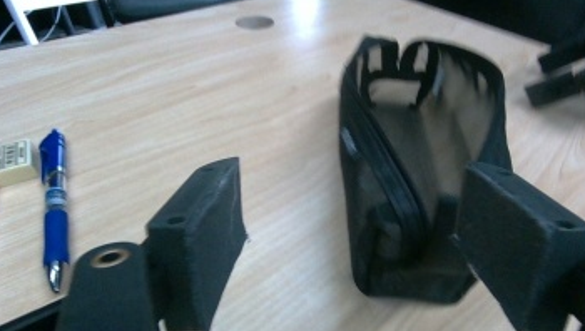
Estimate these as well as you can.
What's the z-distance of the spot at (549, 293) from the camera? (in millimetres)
66 millimetres
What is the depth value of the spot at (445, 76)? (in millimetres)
282 millimetres
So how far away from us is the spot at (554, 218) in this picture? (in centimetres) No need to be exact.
7 centimetres
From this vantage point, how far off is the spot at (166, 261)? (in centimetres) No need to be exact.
7 centimetres
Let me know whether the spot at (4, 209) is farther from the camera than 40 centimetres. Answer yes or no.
no
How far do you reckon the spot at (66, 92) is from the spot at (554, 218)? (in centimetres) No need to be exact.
38 centimetres
